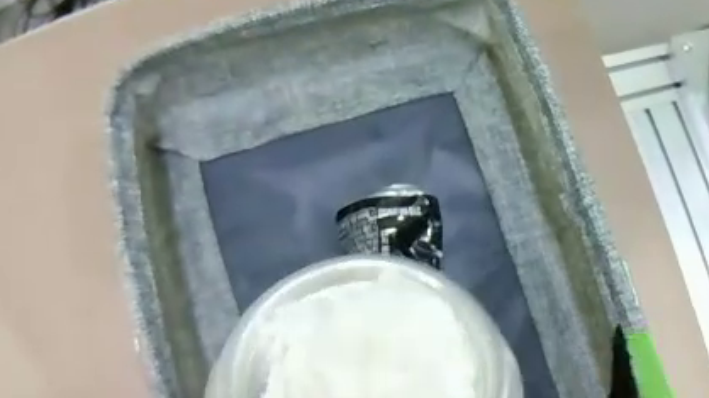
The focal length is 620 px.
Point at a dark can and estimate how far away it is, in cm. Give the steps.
Pixel: (399, 219)
Edges: (338, 212), (442, 230)
Size in the image = sqrt((442 - 338)**2 + (230 - 212)**2) = 106 px
Physical size ~ 5.3 cm
Distance from the camera = focal length * physical size / size in the image = 620 * 5.3 / 106 = 31.0 cm
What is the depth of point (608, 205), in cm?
37.7
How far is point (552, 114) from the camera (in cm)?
29.6
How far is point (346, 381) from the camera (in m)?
0.09
